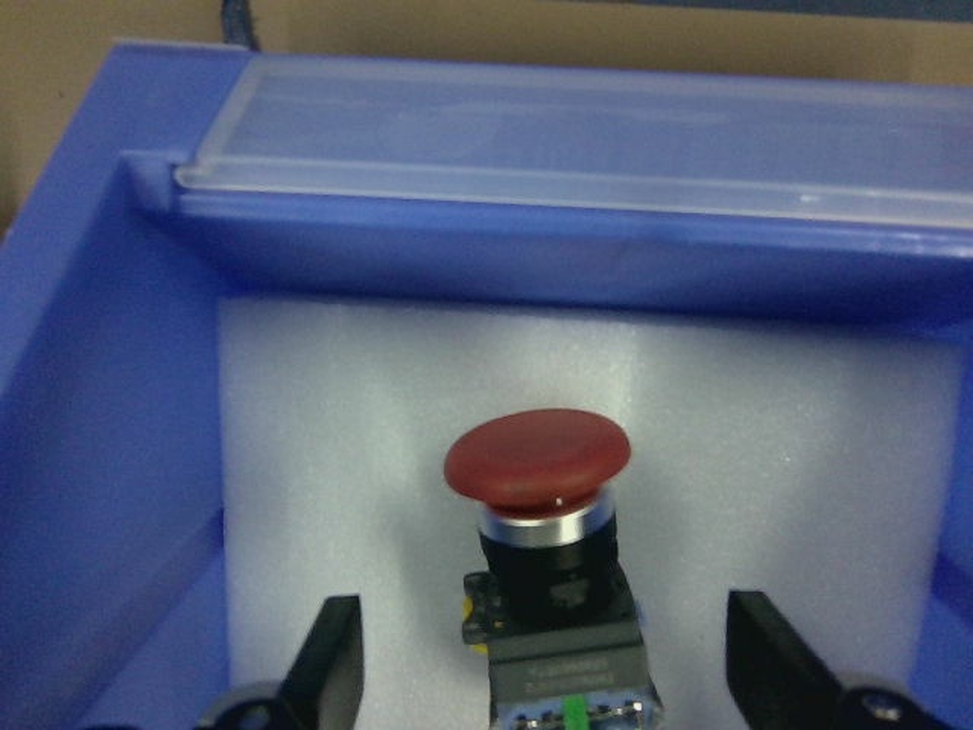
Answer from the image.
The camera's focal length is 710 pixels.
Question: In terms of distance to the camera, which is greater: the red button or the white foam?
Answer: The white foam

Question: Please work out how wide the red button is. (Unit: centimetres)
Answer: Approximately 3.8cm

